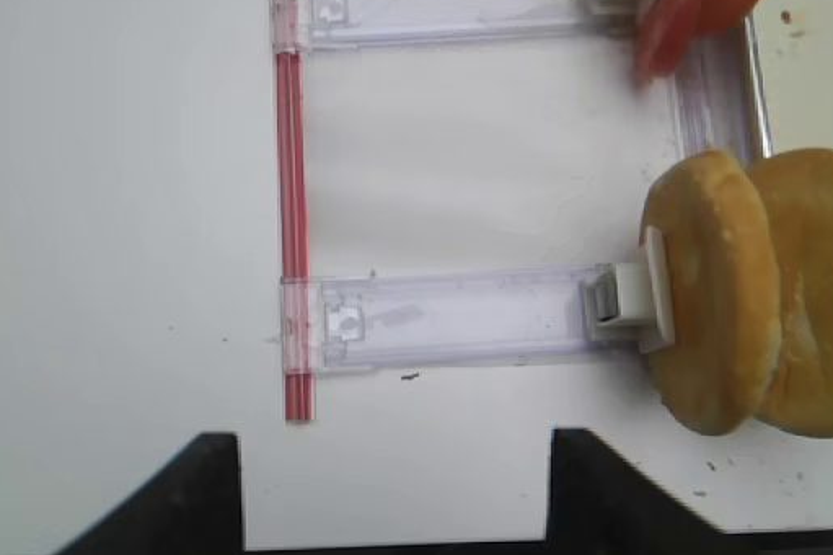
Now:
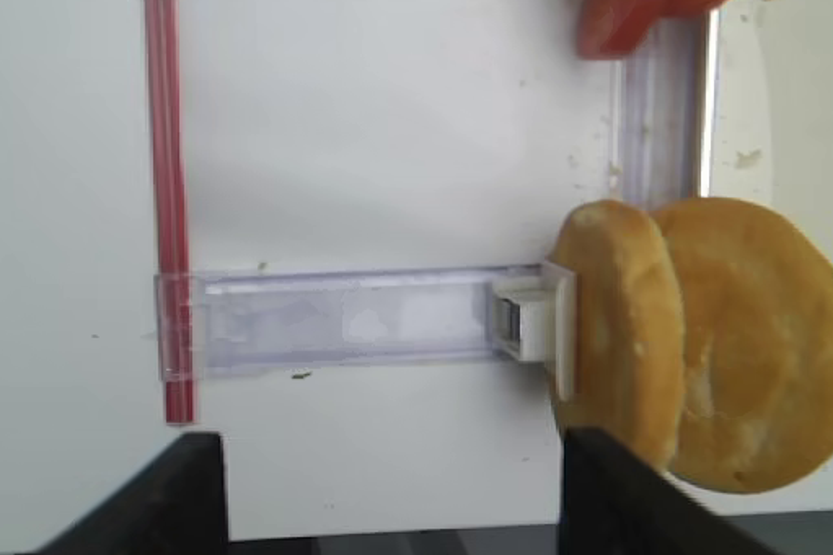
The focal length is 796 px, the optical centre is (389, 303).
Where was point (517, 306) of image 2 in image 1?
[611, 276]
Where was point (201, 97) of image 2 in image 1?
[321, 136]
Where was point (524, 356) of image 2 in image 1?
[623, 314]
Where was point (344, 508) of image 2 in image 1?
[456, 512]
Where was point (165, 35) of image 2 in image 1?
[293, 91]
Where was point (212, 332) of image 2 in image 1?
[328, 335]
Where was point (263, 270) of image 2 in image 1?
[374, 276]
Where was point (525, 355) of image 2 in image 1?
[624, 312]
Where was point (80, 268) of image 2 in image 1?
[215, 281]
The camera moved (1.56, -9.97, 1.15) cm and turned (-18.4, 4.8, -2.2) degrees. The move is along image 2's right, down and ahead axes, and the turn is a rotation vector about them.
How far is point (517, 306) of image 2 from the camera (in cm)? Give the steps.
Match in image 1: (611, 276)
Lens distortion: small
Corrected for the turn = (611, 276) rotated by (18.4, -4.8, 2.2) degrees = (558, 19)
Shift in y = 19 - 306 = -287 px
Pixels from centre = 19 - 303 = -284 px
Depth = (focal length * move down - pixels from centre * move ahead) / shift = (796 * (-9.97) - (-284) * 1.15) / (-287) = (-7936.12 - (-326.6)) / (-287) = -7609.52 / (-287) = 26.5 cm
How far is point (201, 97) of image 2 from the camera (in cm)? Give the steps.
Match in image 1: (321, 136)
Lens distortion: small
Corrected for the turn = (321, 136) rotated by (18.4, -4.8, 2.2) degrees = (252, -170)
Shift in y = -170 - 97 = -267 px
Pixels from centre = -170 - 303 = -473 px
Depth = (focal length * move down - pixels from centre * move ahead) / shift = (796 * (-9.97) - (-473) * 1.15) / (-267) = (-7936.12 - (-543.95)) / (-267) = -7392.17 / (-267) = 27.7 cm
